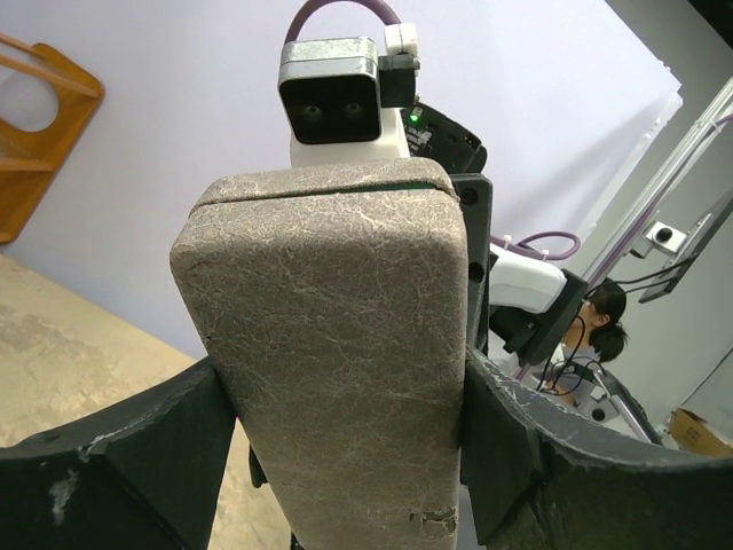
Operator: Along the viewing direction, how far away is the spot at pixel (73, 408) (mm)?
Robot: 503mm
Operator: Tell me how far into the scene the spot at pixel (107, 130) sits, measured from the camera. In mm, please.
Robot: 691mm
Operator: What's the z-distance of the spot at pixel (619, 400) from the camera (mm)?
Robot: 669mm
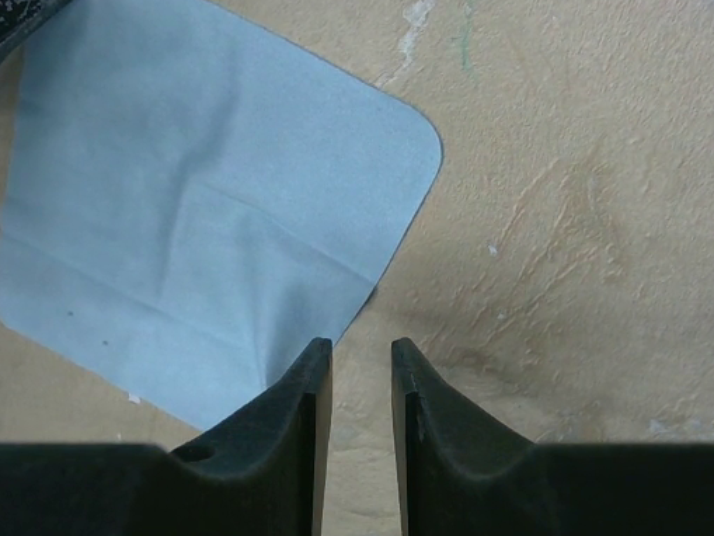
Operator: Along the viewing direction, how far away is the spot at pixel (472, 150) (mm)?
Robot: 149mm
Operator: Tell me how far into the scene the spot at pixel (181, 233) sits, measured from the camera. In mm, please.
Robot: 181mm
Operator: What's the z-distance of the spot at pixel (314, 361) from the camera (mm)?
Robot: 123mm
